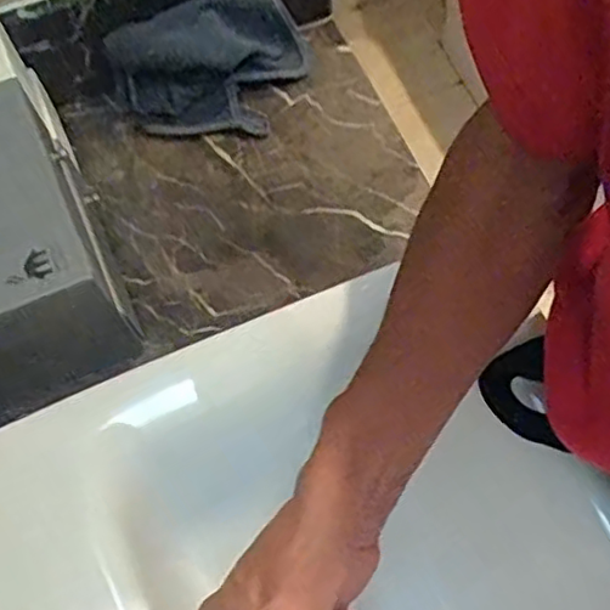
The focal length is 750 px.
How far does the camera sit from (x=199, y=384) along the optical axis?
500mm

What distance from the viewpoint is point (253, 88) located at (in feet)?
2.201

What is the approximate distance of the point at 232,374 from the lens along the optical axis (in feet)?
1.658

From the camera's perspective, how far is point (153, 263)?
62.2 cm

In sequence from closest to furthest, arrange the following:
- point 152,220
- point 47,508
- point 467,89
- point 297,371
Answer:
point 47,508 → point 297,371 → point 152,220 → point 467,89

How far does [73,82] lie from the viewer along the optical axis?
2.158 feet

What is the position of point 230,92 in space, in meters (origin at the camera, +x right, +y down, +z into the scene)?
(-0.061, -0.180, 0.664)

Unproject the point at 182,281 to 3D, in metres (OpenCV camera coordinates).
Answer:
(-0.096, -0.017, 0.613)

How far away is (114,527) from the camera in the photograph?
475mm

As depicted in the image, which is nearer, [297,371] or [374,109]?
[297,371]

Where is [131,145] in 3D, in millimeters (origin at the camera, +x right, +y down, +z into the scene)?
(-143, -133, 659)

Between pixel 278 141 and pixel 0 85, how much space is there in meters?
0.218

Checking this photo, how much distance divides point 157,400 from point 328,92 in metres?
0.334

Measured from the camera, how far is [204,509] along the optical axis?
50.4 cm

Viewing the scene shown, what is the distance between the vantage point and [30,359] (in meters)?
0.539

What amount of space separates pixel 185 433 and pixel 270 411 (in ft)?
0.193

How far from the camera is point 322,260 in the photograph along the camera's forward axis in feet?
2.031

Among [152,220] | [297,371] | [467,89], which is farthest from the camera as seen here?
[467,89]

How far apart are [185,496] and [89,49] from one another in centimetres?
37.5

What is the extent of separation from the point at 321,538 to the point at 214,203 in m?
0.367

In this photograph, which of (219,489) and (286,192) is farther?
(286,192)

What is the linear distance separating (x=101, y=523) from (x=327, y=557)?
0.188 metres

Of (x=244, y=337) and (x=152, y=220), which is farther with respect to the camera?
(x=152, y=220)
